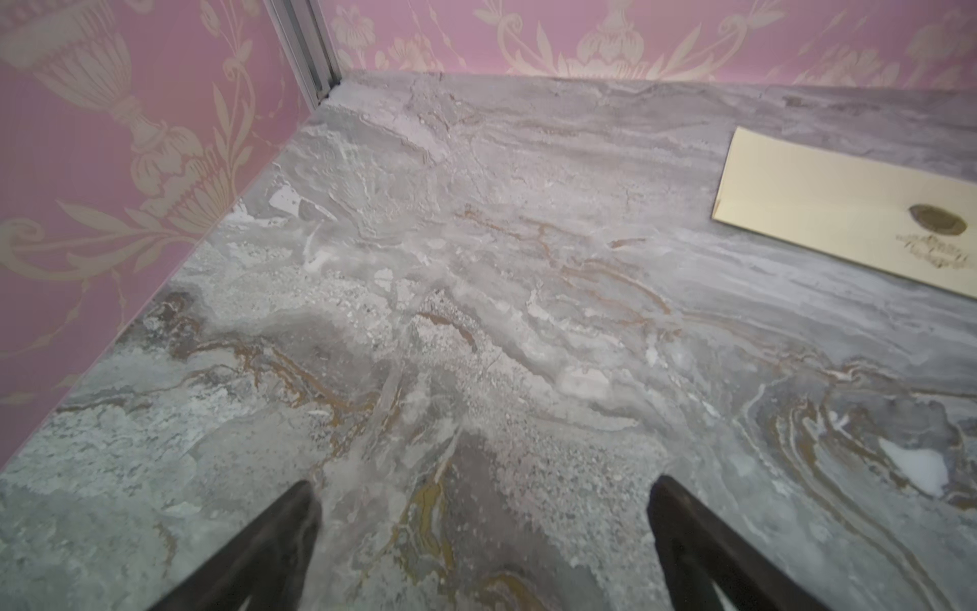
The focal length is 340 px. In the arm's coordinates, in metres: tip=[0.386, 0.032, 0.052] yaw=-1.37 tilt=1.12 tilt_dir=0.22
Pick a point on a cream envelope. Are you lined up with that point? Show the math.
Cream envelope: at (846, 233)
Going straight down, the gripper lands at: (488, 517)
Error right in the picture ≈ 0.212 m
Error up in the picture ≈ 0.134 m
Picture right, in the arm's axes = (cos(yaw), sin(yaw)) = (cos(-1.37), sin(-1.37)) = (0.199, -0.980)
Picture up, in the arm's axes = (-sin(yaw), cos(yaw)) = (0.980, 0.199)
Move = error right * picture right + error up * picture up = 0.212 * (0.199, -0.980) + 0.134 * (0.980, 0.199) = (0.174, -0.181) m
New position = tip + move = (0.386, 0.032) + (0.174, -0.181) = (0.560, -0.149) m
Length of the move = sqrt(0.174^2 + (-0.181)^2) = 0.251 m
Lined up (within 0.02 m)? 0.251 >= 0.02, so no
